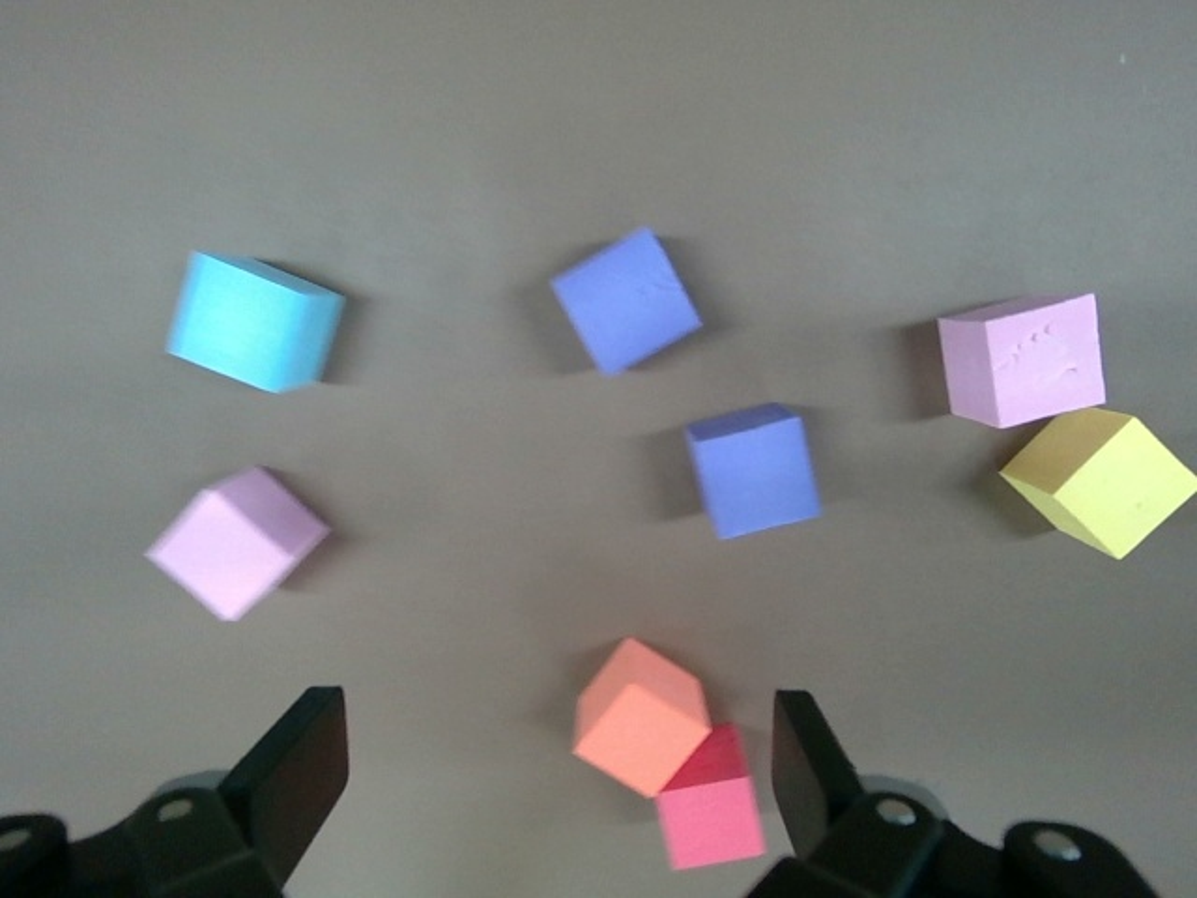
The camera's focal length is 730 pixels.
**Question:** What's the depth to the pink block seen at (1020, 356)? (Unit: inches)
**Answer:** 15.7 in

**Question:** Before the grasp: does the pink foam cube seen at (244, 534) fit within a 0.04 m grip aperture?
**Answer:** no

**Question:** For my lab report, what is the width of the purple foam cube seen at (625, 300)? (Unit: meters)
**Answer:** 0.061 m

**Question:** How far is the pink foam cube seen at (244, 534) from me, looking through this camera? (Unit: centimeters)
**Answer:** 42.5 cm

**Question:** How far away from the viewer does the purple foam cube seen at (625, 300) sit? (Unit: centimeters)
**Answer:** 39.3 cm

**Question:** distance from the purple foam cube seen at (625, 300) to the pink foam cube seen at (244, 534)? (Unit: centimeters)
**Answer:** 26.1 cm

